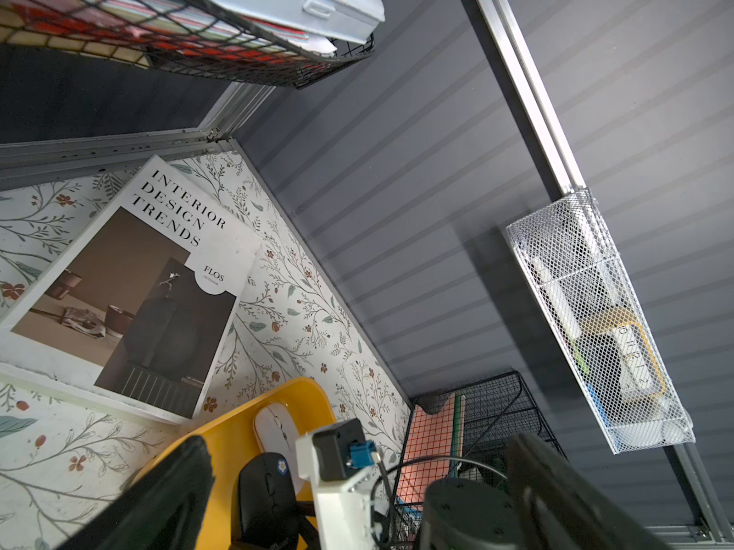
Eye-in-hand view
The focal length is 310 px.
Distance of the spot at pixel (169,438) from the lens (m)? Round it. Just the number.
0.32
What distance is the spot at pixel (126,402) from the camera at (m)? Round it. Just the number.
0.27
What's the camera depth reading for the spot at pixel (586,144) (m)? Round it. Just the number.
0.47
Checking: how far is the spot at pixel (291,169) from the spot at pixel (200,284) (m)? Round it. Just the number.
0.34
